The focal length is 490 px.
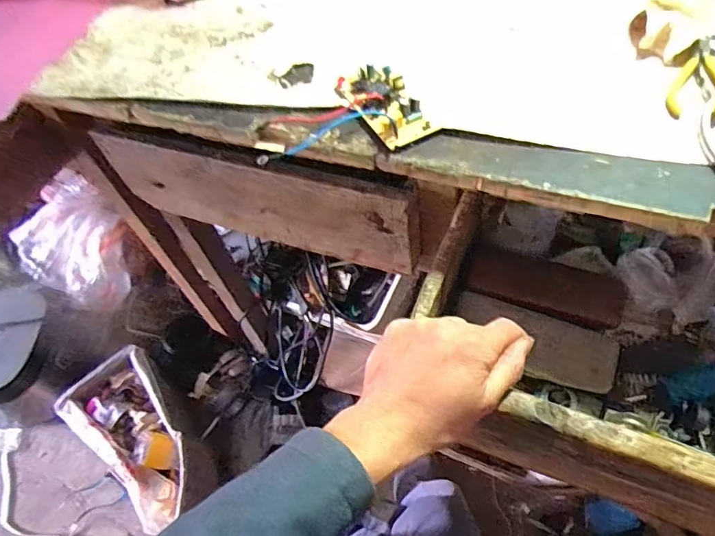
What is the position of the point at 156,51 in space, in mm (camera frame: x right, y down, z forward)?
(-211, -229, 529)

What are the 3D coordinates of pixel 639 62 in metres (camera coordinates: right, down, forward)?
(0.247, -0.181, 0.419)

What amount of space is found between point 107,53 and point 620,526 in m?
1.117

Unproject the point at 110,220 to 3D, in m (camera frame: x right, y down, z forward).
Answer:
(-0.539, -0.104, 1.104)

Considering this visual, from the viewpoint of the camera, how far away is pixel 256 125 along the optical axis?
440 mm

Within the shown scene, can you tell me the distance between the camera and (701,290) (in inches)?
17.65

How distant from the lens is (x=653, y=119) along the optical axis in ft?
1.264

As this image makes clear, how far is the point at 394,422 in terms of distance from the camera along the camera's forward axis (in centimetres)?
32.5

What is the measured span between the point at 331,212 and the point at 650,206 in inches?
12.06

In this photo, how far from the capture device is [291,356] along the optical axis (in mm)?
1015

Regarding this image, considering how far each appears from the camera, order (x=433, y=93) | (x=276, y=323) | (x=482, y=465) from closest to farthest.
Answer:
(x=433, y=93) → (x=482, y=465) → (x=276, y=323)

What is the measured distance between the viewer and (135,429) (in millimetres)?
965

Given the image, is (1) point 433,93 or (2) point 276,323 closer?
(1) point 433,93

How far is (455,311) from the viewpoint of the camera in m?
0.472

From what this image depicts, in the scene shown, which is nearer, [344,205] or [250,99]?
[250,99]

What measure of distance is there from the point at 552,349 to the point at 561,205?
6.03 inches

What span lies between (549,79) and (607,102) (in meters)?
0.054

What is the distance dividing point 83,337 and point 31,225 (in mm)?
268

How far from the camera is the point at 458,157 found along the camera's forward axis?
0.389m

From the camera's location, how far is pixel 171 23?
0.561 m

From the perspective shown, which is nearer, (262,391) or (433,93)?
(433,93)

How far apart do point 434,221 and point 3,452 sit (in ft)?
3.669

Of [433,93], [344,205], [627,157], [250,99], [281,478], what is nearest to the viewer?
[281,478]
